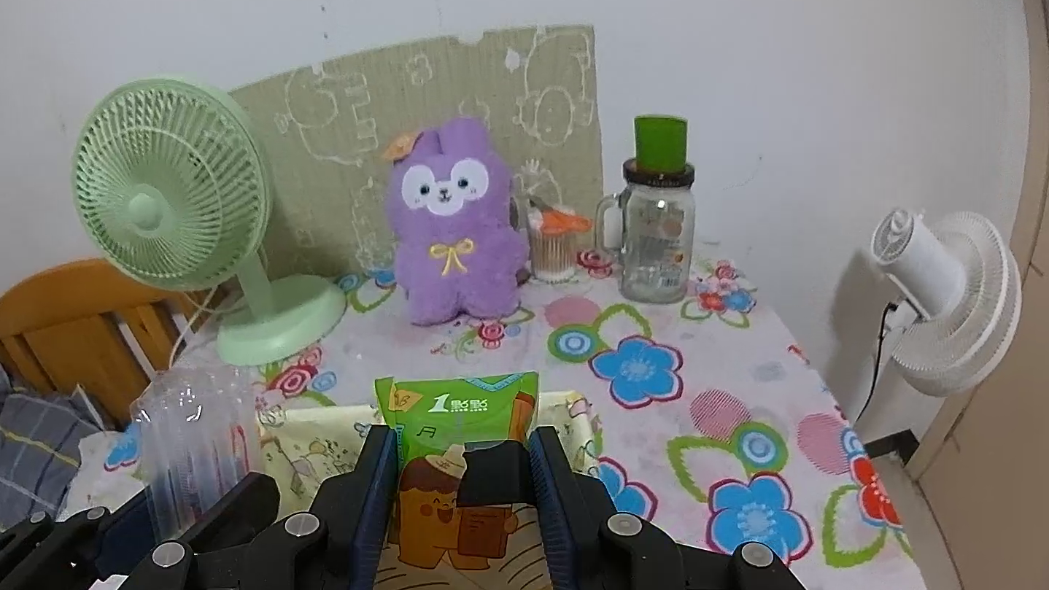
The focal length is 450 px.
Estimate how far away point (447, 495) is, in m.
0.108
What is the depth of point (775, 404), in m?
0.301
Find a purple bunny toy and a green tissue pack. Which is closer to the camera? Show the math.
Purple bunny toy: pixel (455, 224), depth ≈ 43.1 cm
Green tissue pack: pixel (459, 469), depth ≈ 10.9 cm
Compare the depths: 10.9 < 43.1
Answer: green tissue pack
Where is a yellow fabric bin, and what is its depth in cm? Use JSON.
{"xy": [575, 432], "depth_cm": 21.1}
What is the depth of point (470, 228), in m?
0.432
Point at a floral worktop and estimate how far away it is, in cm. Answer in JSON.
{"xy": [721, 410], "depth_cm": 31.0}
